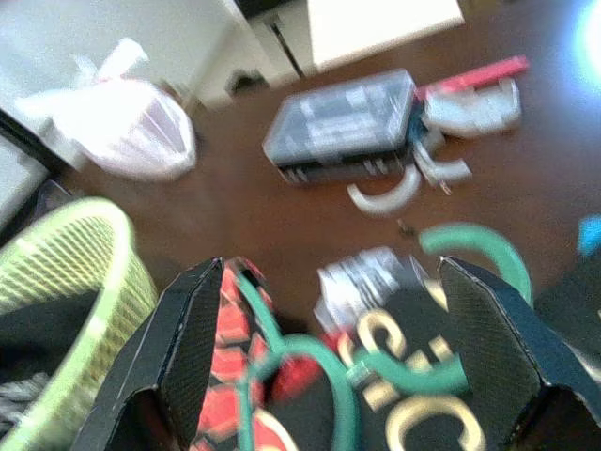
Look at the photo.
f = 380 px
1. Give me the depth of the surface at <553, 191>. No need to be exact.
11 in
2. How far is the surface at <131, 85> to the surface at <553, 191>? No need to be exact.
22 in
3. In this picture, how far from the camera is the surface at <358, 203>? No need to be exact.
14 in
4. Is the surface at <393, 112> nearer the camera than the surface at <131, 85> is? True or false?
true
